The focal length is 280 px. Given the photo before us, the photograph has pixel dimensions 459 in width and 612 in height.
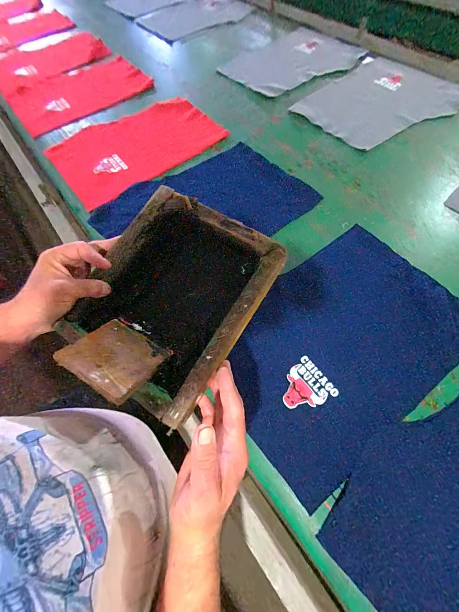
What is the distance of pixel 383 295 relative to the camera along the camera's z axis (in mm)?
545

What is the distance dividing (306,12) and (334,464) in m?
1.688

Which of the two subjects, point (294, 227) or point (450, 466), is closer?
point (450, 466)

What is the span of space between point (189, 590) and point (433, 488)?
373 mm

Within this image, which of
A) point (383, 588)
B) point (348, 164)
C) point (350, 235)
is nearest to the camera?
point (383, 588)

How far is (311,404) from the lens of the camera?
0.479m

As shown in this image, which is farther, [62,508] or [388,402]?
[388,402]

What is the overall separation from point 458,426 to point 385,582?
0.806ft

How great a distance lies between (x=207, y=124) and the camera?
2.644 ft

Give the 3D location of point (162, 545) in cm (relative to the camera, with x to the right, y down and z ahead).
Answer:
(-7.2, 25.9, 32.6)

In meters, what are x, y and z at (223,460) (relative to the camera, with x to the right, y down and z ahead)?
(-0.006, 0.154, 0.294)

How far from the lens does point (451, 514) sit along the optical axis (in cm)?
41.5

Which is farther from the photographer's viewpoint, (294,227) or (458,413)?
(294,227)

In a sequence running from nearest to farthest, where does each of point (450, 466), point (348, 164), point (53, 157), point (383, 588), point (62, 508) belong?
point (62, 508)
point (383, 588)
point (450, 466)
point (348, 164)
point (53, 157)

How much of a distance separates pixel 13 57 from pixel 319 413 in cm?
164.9

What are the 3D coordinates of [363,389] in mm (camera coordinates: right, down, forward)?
(234, 142, 492)

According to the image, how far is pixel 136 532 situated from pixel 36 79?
1555 mm

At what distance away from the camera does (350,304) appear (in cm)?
54.2

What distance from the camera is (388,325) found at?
52.7cm

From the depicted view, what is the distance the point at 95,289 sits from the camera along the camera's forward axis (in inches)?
14.96

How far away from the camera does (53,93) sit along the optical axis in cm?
112.8

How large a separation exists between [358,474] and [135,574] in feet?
1.055

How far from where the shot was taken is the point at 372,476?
17.16 inches
